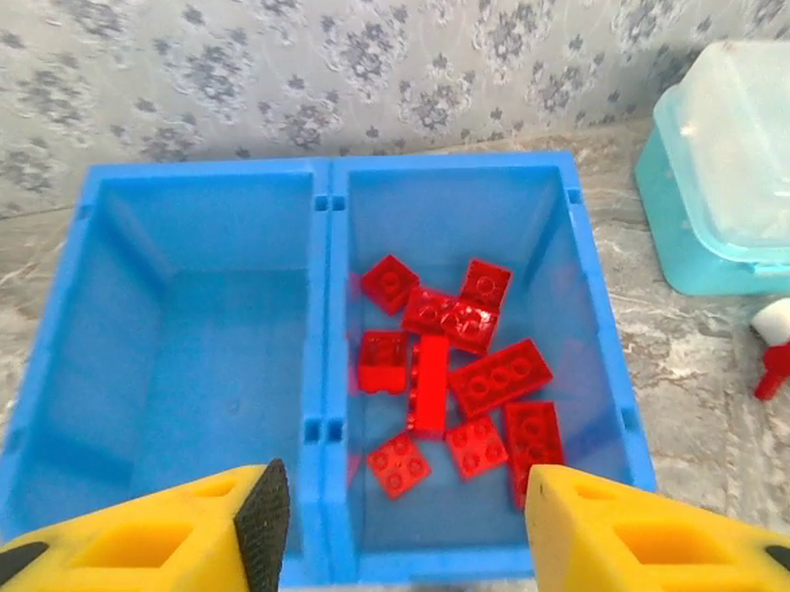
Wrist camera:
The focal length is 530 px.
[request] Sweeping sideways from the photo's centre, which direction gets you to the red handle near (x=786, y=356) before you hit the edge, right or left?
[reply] right
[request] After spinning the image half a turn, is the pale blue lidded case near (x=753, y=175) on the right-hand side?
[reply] no
